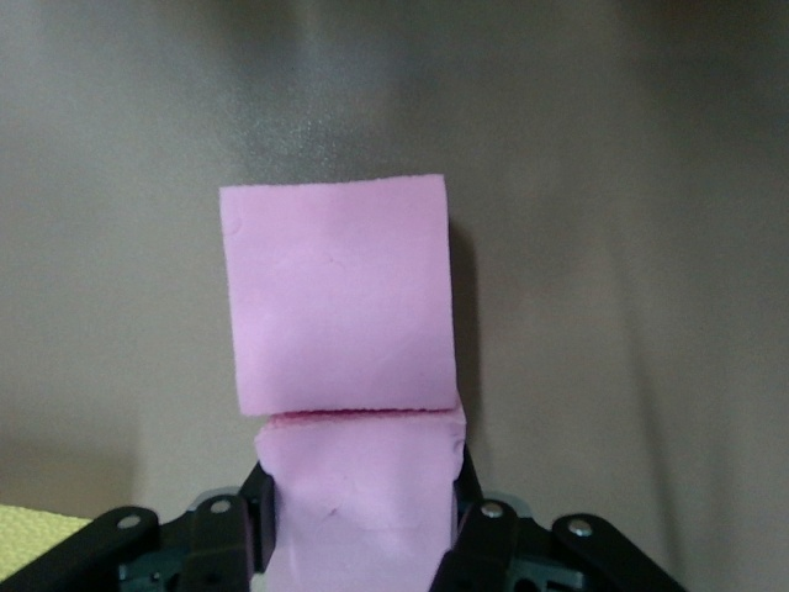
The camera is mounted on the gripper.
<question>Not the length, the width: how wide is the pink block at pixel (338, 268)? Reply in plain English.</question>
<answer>Approximately 58 mm.</answer>
